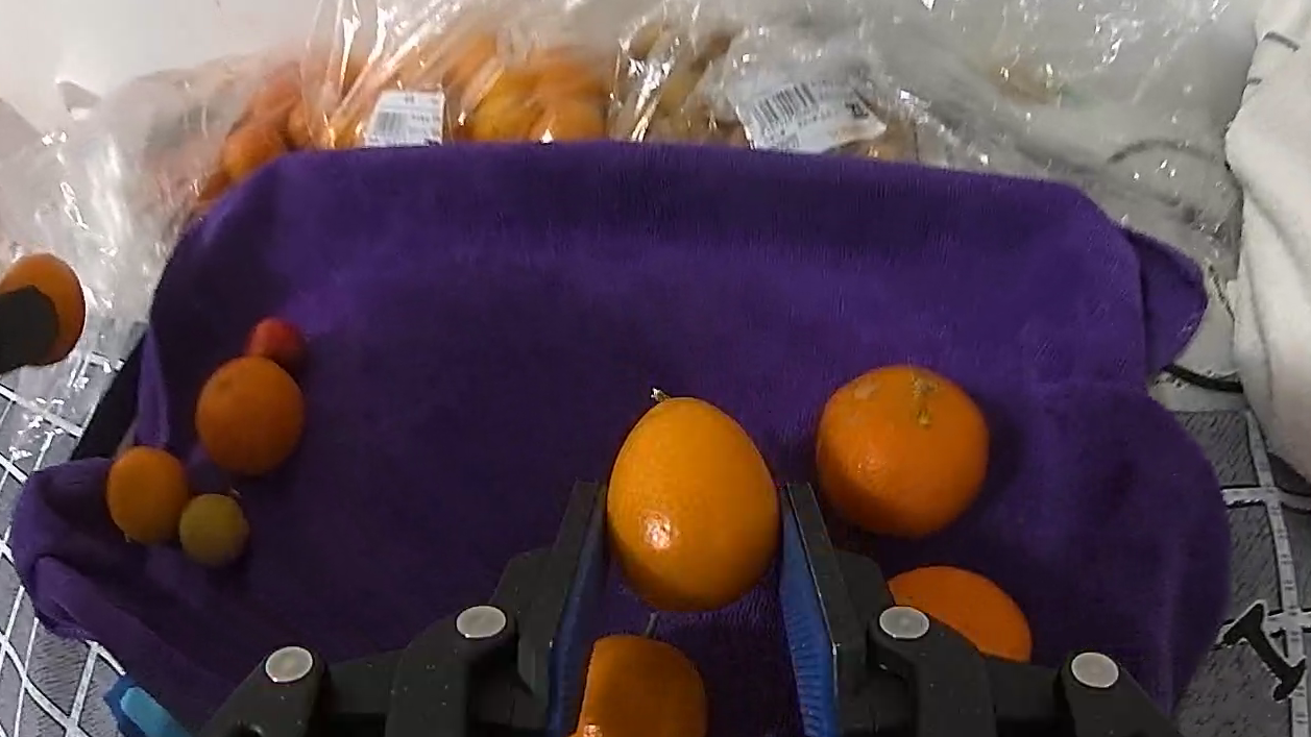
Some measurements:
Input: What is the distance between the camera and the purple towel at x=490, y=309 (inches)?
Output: ~8 inches
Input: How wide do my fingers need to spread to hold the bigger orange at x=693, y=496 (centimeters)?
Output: ~3 centimeters
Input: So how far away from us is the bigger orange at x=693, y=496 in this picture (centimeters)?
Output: ~10 centimeters
